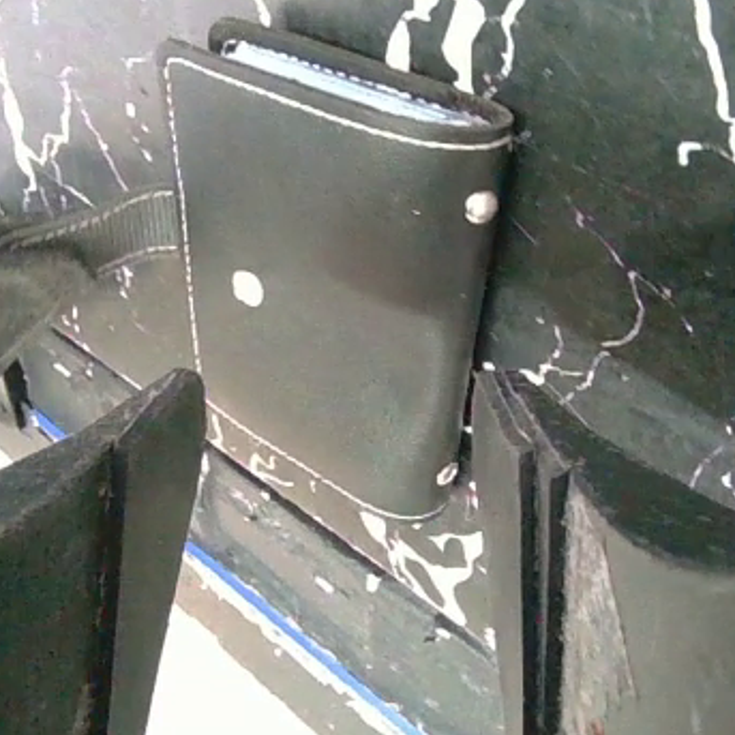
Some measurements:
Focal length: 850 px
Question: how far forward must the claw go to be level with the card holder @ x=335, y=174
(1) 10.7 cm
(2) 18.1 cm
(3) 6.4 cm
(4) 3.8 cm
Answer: 4

